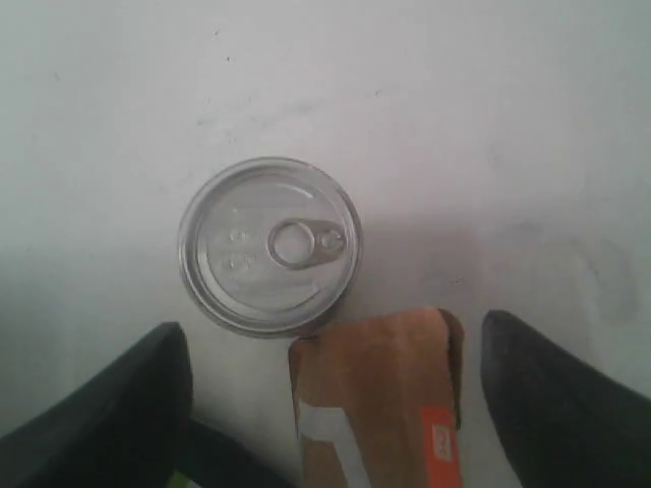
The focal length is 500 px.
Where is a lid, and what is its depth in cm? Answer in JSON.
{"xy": [270, 238], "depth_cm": 20.6}
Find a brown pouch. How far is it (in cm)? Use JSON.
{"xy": [376, 381], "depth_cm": 17.6}
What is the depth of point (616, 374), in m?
0.30
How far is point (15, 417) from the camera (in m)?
0.29
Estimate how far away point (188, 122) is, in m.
0.35
